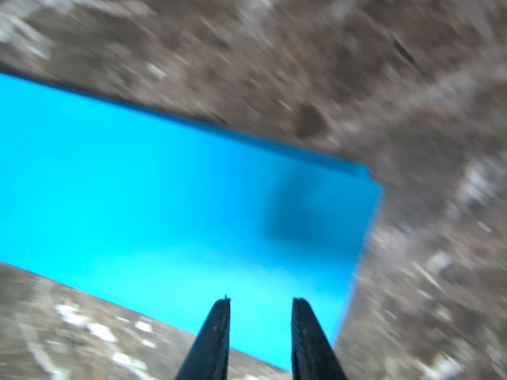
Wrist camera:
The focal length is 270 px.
The paper at (129,202) lies at roughly 146 millimetres from the camera.
The horizontal offset in the image from the tool tip to the paper at (129,202) is 71 millimetres to the left.
In the wrist view, the vertical jog that puts the tool tip in line with the paper at (129,202) is 3 millimetres up.
